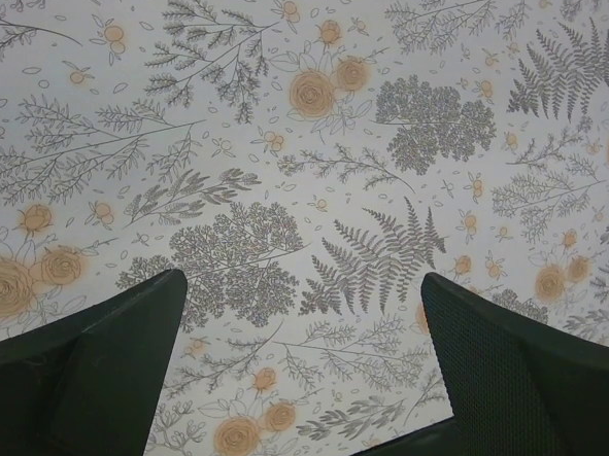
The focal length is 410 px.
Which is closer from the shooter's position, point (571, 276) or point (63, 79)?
point (63, 79)

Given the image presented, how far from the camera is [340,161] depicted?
0.355 m

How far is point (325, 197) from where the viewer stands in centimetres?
35.4

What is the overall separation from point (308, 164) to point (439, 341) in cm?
24.0

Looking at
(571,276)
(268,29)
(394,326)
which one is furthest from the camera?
(571,276)

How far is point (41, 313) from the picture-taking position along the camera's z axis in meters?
0.298

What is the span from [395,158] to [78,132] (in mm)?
260

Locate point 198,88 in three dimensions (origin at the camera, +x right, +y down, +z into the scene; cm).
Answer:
(-8.3, -11.0, 31.7)

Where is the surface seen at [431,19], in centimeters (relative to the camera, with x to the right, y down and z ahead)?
(11.6, -19.2, 36.9)

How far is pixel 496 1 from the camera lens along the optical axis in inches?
15.24

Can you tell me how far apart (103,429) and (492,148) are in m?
0.405

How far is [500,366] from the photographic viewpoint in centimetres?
8.8

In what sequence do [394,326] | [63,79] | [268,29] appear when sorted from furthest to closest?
[394,326], [268,29], [63,79]

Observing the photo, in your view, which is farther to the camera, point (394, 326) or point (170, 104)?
point (394, 326)

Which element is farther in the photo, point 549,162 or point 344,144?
point 549,162

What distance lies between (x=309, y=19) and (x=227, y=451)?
37.7cm

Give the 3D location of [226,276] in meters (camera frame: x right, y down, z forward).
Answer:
(-0.065, 0.040, 0.335)

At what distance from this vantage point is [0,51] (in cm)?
27.8

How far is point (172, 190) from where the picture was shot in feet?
1.043

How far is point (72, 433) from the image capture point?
79 millimetres

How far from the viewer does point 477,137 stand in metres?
0.393

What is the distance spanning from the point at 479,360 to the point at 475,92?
0.354 meters

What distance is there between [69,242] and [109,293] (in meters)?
0.049
